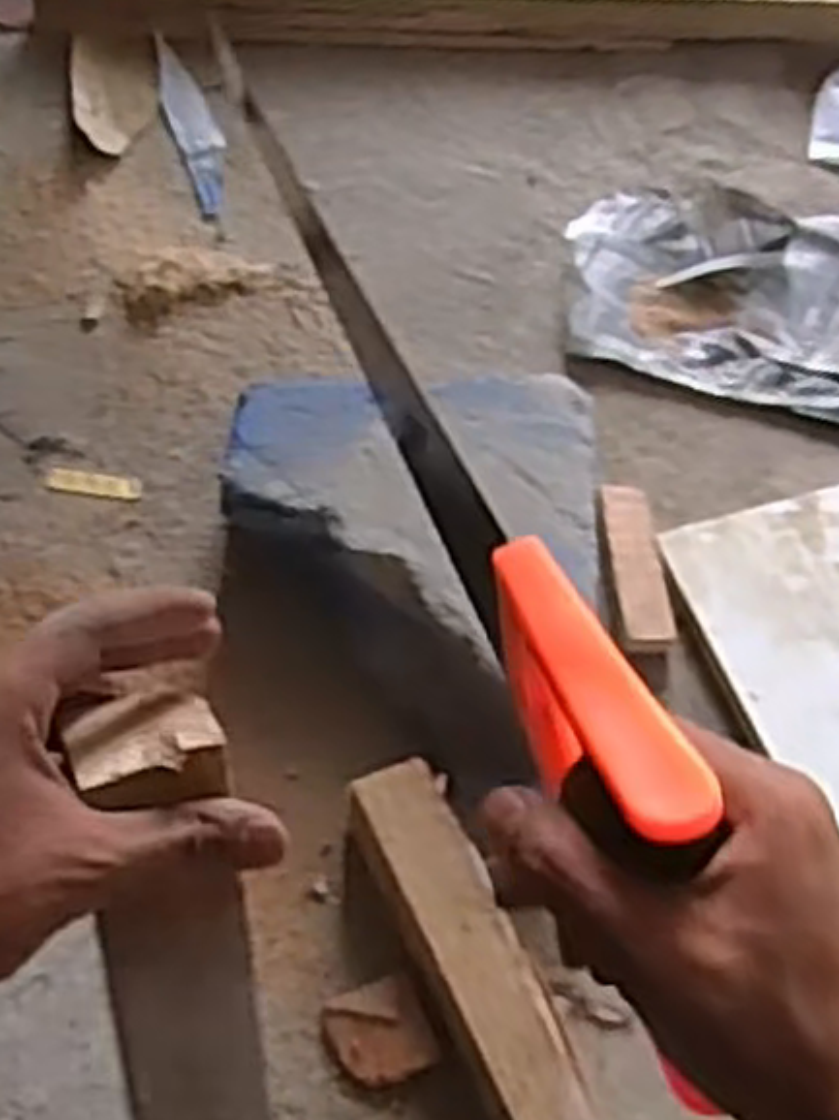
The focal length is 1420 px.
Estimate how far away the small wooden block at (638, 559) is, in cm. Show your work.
Edge pixels: (617, 485), (652, 654)
Physical size ≈ 9.9 cm
Size in the image = sqrt((652 - 617)^2 + (654 - 485)^2) = 173 px
Depth = focal length * physical size / size in the image = 1420 * 9.9 / 173 = 81.3 cm
